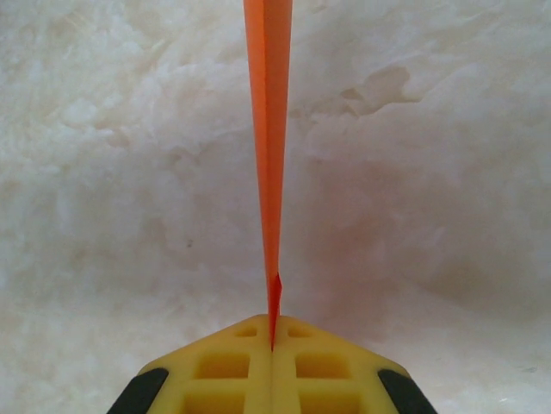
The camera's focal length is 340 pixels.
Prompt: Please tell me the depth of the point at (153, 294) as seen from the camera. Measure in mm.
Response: 238 mm

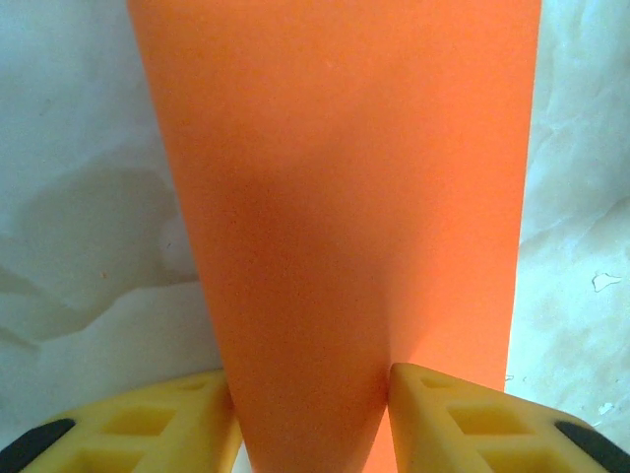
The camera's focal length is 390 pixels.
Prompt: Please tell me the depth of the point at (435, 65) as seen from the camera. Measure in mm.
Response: 80 mm

